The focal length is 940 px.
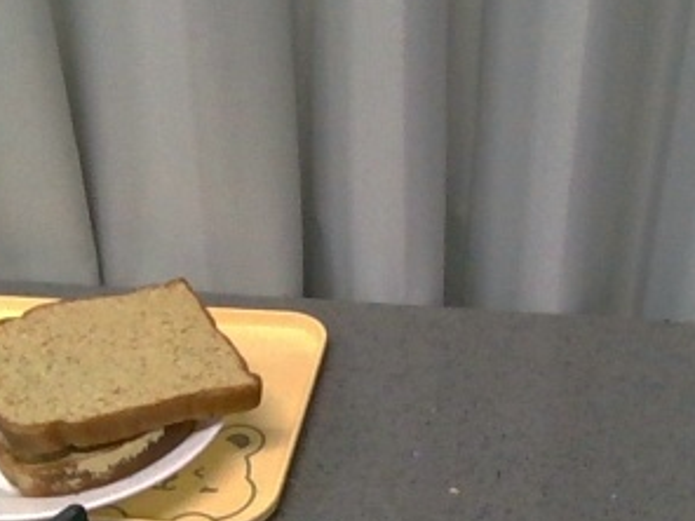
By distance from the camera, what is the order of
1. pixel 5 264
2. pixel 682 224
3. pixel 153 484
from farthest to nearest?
pixel 5 264, pixel 682 224, pixel 153 484

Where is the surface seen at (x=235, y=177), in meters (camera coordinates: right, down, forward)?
(-0.079, -0.059, 0.680)

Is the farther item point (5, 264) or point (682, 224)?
point (5, 264)

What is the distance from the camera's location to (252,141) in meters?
0.670

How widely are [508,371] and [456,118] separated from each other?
18.9cm

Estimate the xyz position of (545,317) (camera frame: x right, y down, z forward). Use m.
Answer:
(0.150, 0.044, 0.699)

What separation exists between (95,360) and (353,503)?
16.3cm

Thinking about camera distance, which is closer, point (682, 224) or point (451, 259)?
point (682, 224)

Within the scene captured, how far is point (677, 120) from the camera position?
0.667m

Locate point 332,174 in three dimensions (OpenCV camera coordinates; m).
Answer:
(-0.011, -0.063, 0.702)

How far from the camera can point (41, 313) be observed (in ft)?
1.815

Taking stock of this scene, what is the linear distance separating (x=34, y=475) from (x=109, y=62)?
11.99 inches

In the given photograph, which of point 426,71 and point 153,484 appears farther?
point 426,71

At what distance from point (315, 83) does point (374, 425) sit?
25.2 cm

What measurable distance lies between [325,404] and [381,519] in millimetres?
117

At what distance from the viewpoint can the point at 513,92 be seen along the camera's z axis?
66.7cm

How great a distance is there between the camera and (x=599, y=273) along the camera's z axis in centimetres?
72.1

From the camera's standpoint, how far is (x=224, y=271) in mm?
721

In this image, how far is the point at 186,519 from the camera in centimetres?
49.6

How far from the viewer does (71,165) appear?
703 mm

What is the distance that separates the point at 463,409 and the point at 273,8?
0.294m

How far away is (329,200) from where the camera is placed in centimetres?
71.4

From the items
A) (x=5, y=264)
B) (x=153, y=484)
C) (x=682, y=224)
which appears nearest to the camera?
(x=153, y=484)
